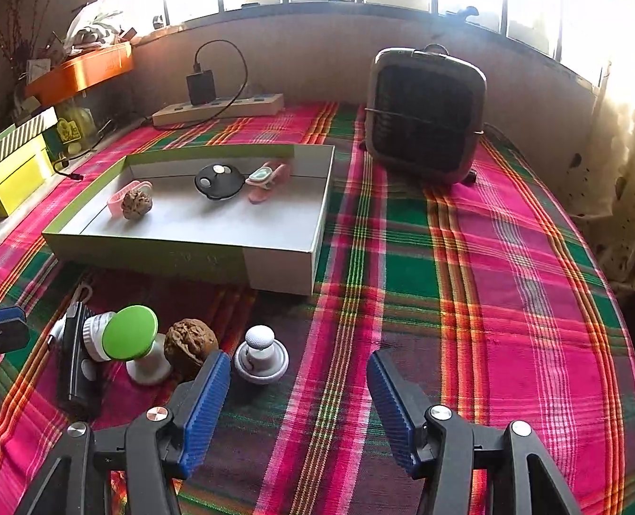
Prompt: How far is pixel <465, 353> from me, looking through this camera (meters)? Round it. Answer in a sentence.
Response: The z-distance from the camera to pixel <465, 353> is 0.15 m.

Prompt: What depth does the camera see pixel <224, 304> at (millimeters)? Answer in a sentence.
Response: Pixel <224, 304> has a depth from the camera of 169 mm.

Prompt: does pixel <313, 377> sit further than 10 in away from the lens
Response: No

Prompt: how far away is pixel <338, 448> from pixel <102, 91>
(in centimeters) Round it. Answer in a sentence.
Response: As the crow flies, pixel <102, 91> to pixel <338, 448> is 74 cm.

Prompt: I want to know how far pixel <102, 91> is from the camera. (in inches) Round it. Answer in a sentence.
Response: In camera coordinates, pixel <102, 91> has a depth of 17 in.

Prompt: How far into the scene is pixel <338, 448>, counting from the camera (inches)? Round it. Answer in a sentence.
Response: Measured from the camera, pixel <338, 448> is 4 in away.

